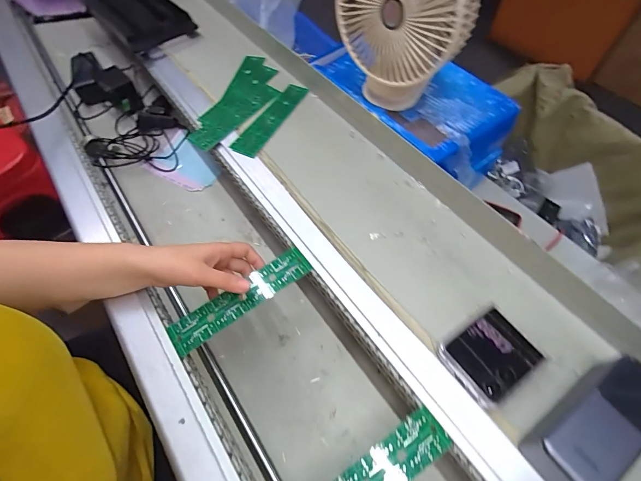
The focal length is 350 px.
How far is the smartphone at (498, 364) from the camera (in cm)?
36.5
